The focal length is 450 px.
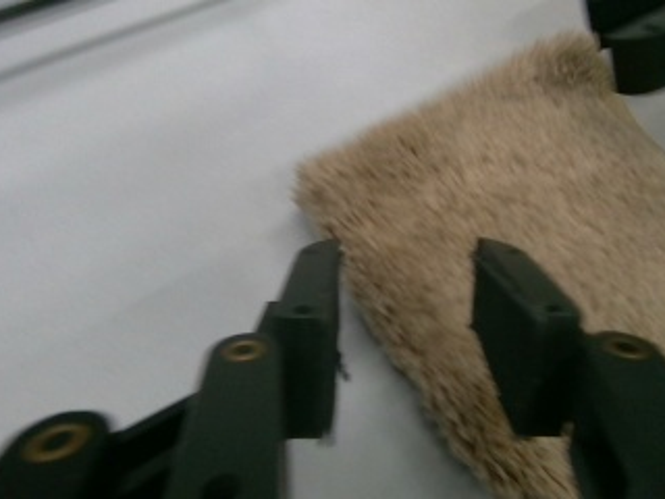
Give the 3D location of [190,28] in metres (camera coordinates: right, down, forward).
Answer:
(-0.054, -0.084, 0.173)

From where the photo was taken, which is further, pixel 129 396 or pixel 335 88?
pixel 335 88

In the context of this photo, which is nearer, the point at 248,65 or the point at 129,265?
the point at 129,265

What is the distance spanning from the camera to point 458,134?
0.467ft

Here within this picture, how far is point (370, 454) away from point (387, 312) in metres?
0.040

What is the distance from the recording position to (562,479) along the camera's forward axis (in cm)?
8.9

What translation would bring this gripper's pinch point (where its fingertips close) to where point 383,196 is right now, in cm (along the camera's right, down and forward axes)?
(-0.4, -2.1, 1.2)

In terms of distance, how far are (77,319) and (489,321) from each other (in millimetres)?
107

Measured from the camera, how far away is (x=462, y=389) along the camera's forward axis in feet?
0.311

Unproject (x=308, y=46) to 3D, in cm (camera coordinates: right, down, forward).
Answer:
(-0.9, -7.9, 17.5)

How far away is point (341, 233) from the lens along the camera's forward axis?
0.384 feet

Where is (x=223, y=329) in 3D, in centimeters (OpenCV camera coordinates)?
(-3.0, 2.2, 12.6)

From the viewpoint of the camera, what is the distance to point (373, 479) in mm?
113

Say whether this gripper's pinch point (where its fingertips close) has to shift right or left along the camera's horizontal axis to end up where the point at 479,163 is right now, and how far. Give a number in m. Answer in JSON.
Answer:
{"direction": "right", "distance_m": 0.027}

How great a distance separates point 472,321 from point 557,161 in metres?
0.081

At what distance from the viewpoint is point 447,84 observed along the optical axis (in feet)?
0.565

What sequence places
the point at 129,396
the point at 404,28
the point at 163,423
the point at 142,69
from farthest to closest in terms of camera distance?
the point at 404,28 → the point at 142,69 → the point at 129,396 → the point at 163,423

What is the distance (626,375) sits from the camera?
5.9 cm

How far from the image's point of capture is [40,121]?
0.150 meters

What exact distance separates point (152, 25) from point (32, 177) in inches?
2.89

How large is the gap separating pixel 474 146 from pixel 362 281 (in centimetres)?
6.4

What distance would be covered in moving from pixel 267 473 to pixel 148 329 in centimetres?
8.8

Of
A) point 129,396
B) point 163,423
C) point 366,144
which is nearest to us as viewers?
point 163,423

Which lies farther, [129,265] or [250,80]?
[250,80]

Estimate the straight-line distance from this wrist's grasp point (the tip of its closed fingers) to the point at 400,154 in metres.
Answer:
0.040

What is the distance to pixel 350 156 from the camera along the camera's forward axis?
0.455 ft

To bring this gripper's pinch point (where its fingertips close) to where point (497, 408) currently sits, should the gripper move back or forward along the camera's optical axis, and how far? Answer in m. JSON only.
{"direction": "back", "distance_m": 0.017}
